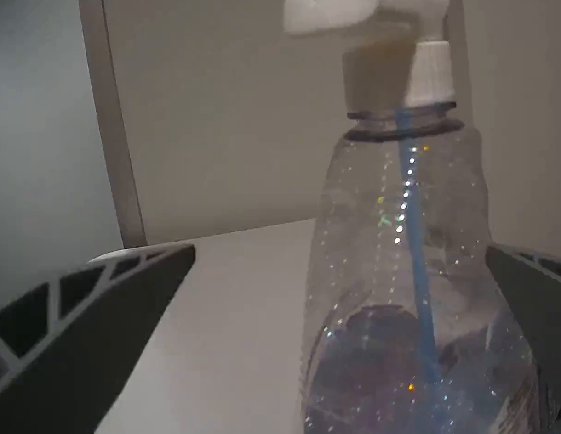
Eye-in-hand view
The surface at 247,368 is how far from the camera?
Maybe 39.0cm.
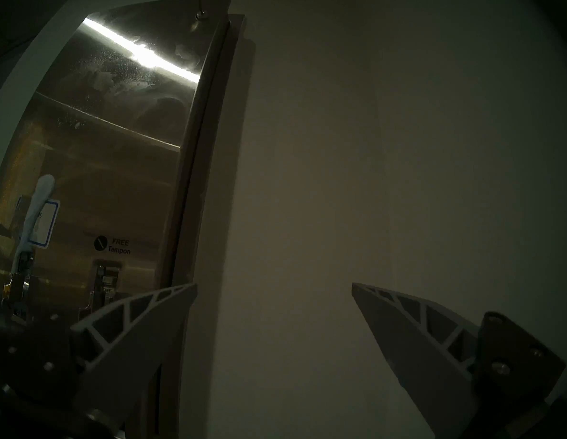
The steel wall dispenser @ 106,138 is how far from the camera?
Maybe 25.2cm.
